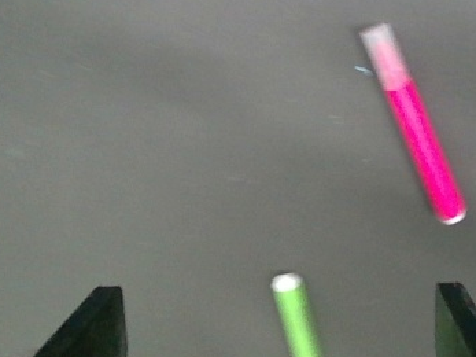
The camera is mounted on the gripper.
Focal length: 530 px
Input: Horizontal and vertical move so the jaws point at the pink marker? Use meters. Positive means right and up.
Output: [0.073, 0.040]
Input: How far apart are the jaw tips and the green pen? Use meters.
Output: 0.246
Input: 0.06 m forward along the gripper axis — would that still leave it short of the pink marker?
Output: yes
